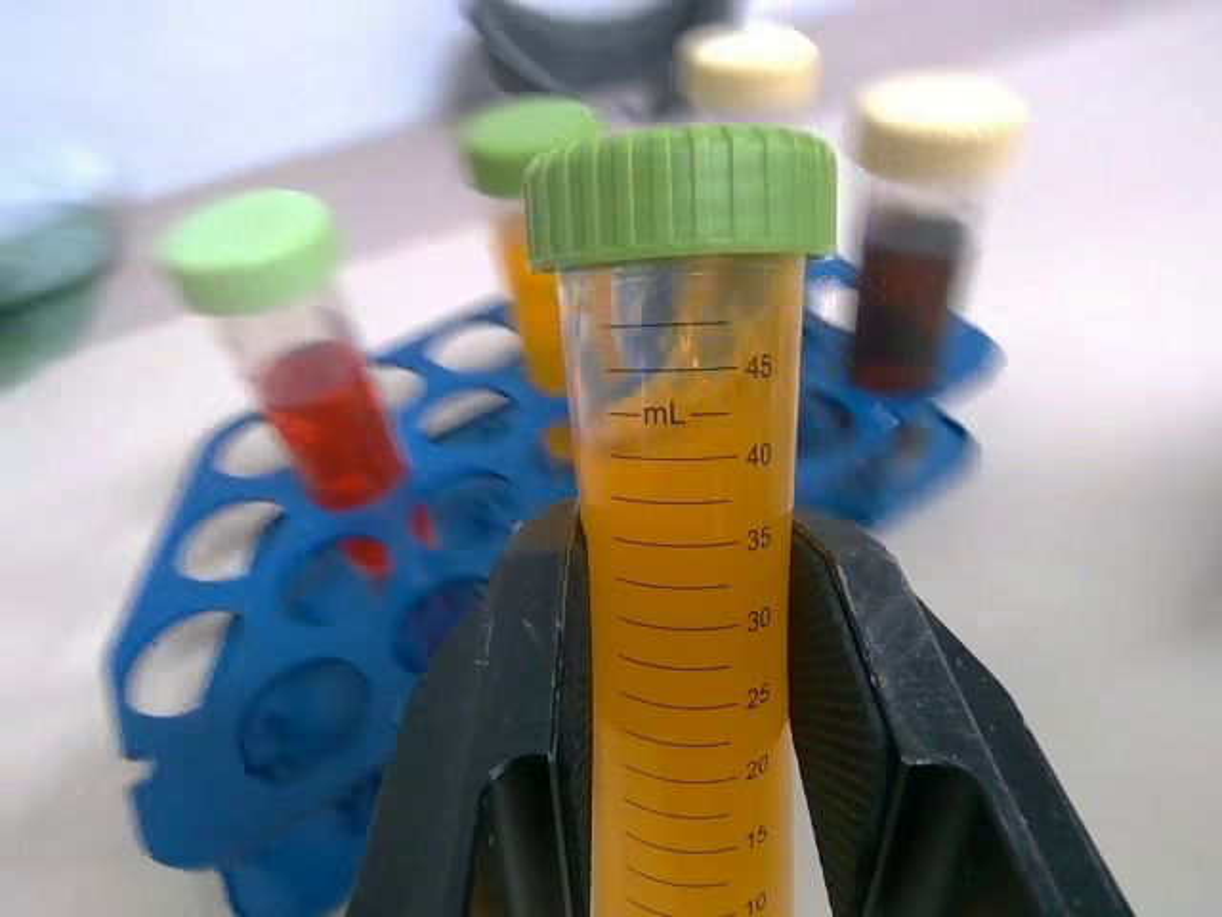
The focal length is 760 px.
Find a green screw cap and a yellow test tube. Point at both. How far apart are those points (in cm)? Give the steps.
Green screw cap: at (659, 191), depth ≈ 7.0 cm
Yellow test tube: at (680, 234), depth ≈ 7.0 cm
Gap across the image ≈ 0.4 cm
Depth gap = 7.0 − 7.0 = 0.0 cm
Straight-line distance = √(gap across the image² + depth gap²) = √(0.4² + 0.0²) = 0.4 cm
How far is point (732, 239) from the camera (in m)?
0.071
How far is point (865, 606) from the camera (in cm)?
7.2
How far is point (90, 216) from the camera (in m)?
0.441
